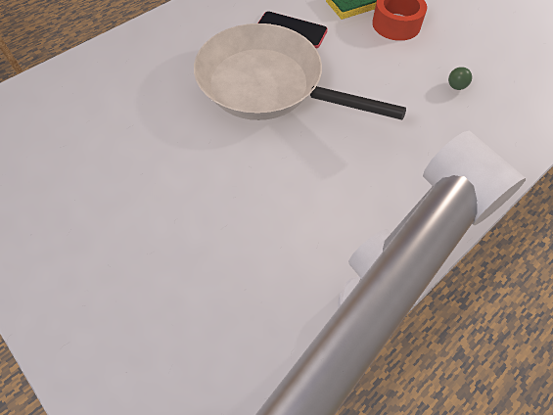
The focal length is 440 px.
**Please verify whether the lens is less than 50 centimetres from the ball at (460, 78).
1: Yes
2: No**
2

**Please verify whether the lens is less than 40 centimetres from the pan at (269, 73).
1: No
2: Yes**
1

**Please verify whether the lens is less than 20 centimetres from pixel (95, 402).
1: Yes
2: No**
2

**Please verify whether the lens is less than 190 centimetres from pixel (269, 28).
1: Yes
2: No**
1

